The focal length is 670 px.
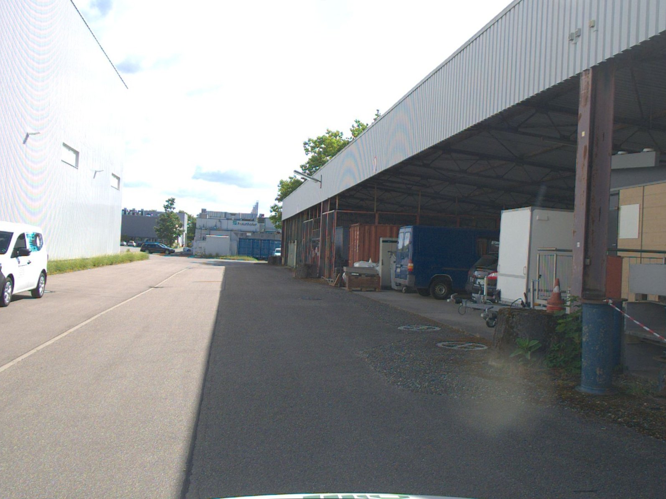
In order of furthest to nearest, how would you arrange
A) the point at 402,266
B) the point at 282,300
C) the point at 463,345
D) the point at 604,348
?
1. the point at 402,266
2. the point at 282,300
3. the point at 463,345
4. the point at 604,348

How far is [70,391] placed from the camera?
7086 mm

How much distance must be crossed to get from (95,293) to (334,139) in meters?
52.1

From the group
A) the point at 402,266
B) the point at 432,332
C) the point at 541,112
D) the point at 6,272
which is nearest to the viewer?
the point at 432,332

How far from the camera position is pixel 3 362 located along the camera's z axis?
8716mm

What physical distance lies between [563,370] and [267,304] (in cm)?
1089

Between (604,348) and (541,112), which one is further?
(541,112)

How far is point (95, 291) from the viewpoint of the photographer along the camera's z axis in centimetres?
2126

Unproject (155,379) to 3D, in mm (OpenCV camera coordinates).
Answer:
(-2045, 1433, 7726)

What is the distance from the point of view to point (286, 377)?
26.2 feet

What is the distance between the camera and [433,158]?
2802 cm

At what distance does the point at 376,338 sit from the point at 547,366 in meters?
3.77

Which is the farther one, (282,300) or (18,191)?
(18,191)

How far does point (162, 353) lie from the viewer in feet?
31.7

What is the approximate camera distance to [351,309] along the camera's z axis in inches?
678

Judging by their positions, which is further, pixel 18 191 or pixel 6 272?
pixel 18 191

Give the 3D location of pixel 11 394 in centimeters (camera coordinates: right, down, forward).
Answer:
(-335, 144, 695)

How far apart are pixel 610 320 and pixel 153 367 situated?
5938 millimetres

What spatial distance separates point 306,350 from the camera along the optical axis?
10.3 meters

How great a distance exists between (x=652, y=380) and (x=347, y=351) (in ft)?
13.6

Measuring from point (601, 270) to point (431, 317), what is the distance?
256 inches

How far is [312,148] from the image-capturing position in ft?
233

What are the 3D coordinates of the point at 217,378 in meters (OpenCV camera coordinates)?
(-1.35, 1.44, 7.87)
